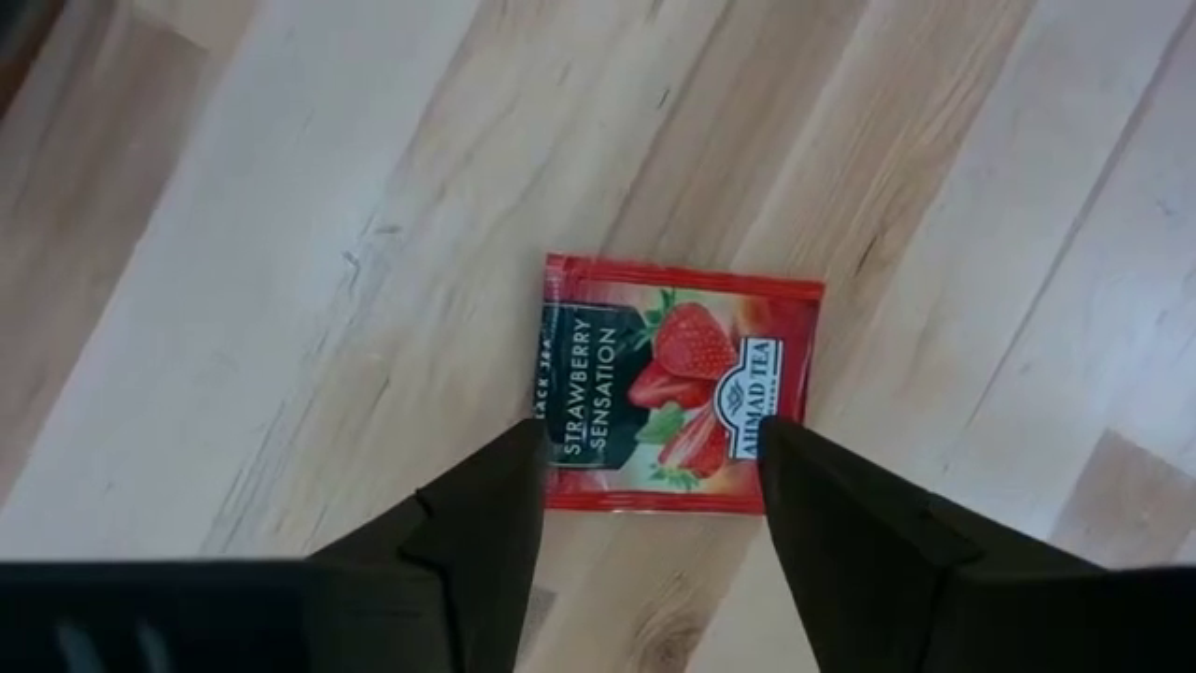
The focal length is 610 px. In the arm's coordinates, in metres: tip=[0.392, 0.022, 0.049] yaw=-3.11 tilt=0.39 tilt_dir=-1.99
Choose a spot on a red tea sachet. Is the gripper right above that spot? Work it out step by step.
Red tea sachet: pixel (677, 382)
Spot straight below the gripper: (608, 416)
Gap right in the picture ≈ 0.018 m
Gap up in the picture ≈ 0.008 m
Picture right, in the arm's axes = (cos(yaw), sin(yaw)) = (cos(-3.11), sin(-3.11)) = (-1.000, -0.032)
Picture up, in the arm's axes = (-sin(yaw), cos(yaw)) = (0.032, -1.000)
Move = gap right * picture right + gap up * picture up = 0.018 * (-1.000, -0.032) + 0.008 * (0.032, -1.000) = (-0.018, -0.009) m
Target = tip + move = (0.392, 0.022) + (-0.018, -0.009) = (0.374, 0.013) m
Distance to move = sqrt((-0.018)^2 + (-0.009)^2) = 0.02012 m
Lined up (within 0.02 m)? 0.02012 >= 0.02, so no
